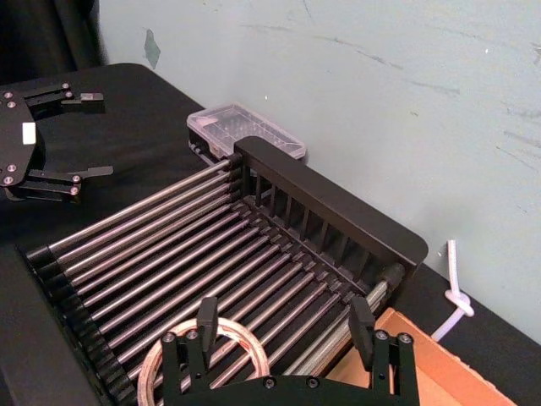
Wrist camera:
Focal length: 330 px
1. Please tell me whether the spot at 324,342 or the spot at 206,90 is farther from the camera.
That's the spot at 206,90.
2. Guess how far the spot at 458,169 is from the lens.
Its depth is about 0.30 m.
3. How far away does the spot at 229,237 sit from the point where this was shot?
Close to 0.36 m.
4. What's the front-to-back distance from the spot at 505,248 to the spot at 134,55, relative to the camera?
Just about 0.43 m.
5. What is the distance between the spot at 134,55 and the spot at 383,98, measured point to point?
That's roughly 0.62 m.
